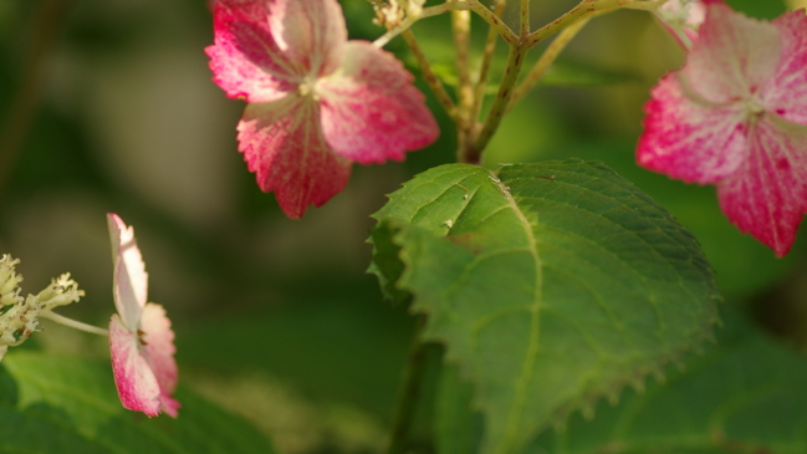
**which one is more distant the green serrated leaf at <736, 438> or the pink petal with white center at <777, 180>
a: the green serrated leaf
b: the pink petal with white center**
a: the green serrated leaf

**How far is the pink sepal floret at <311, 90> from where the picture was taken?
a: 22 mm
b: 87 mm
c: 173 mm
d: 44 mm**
c: 173 mm

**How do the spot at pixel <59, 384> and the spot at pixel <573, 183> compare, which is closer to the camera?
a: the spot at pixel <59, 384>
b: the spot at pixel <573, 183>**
b: the spot at pixel <573, 183>

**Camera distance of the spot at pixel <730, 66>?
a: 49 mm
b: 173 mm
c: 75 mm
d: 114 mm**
b: 173 mm

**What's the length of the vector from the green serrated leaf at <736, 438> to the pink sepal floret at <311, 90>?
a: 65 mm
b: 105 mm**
b: 105 mm

